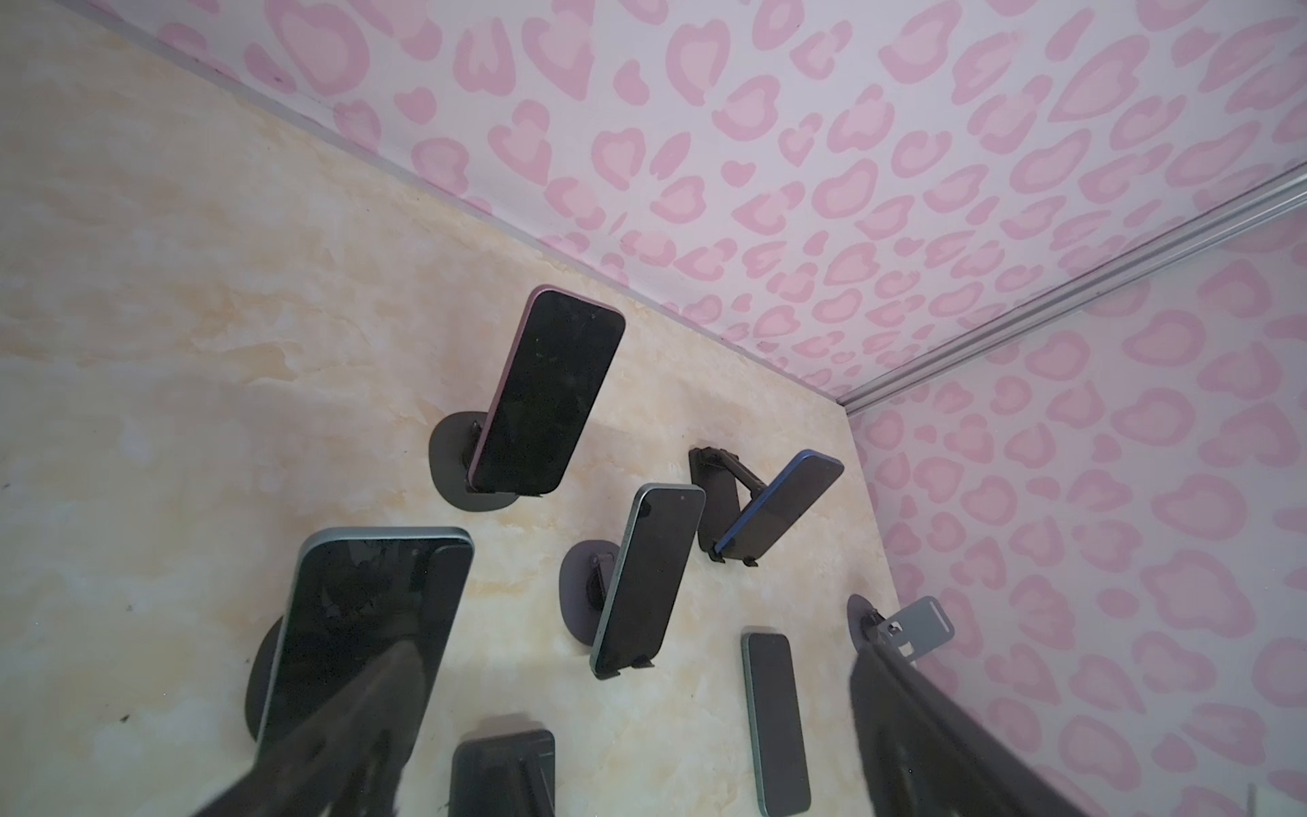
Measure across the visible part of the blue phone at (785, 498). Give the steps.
Actual size ≈ 14.5 cm
Edges: (728, 557), (827, 456)
Size in the image = √((827 - 728)² + (557 - 456)²) = 141 px
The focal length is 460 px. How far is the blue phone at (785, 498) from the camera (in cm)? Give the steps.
Distance = focal length · actual size / size in the image = 460 · 14.5 / 141 = 47.3 cm
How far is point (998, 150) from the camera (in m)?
0.498
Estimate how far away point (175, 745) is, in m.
0.228
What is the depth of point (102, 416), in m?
0.258
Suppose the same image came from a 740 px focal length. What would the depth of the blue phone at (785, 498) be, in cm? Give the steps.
Distance = focal length · actual size / size in the image = 740 · 14.5 / 141 = 76.1 cm
